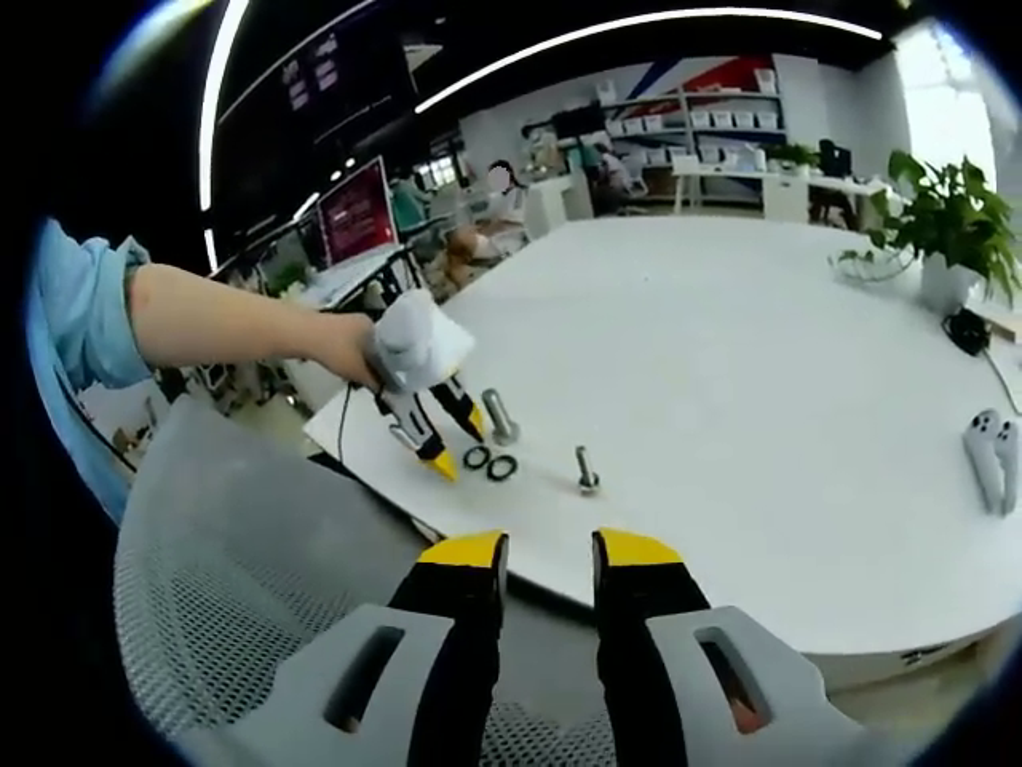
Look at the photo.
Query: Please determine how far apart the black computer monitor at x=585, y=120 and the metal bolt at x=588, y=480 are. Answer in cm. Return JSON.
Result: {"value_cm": 437.1}
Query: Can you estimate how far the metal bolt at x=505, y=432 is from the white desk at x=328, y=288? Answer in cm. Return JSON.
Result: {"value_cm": 67.1}
